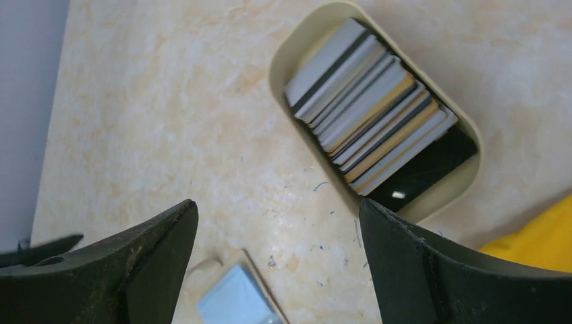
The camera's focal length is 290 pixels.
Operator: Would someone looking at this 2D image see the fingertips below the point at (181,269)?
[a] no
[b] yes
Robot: [a] no
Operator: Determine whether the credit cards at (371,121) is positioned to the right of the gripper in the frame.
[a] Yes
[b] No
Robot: [a] Yes
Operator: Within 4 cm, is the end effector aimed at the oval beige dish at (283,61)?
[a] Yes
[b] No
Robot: [a] Yes
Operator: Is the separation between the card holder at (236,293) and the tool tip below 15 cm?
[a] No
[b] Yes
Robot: [a] No
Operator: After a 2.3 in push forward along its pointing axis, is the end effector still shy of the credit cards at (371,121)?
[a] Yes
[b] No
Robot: [a] Yes
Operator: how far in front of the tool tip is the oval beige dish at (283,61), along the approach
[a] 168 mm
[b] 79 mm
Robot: [a] 168 mm
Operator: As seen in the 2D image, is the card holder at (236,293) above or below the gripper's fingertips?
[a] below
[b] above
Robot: [a] below
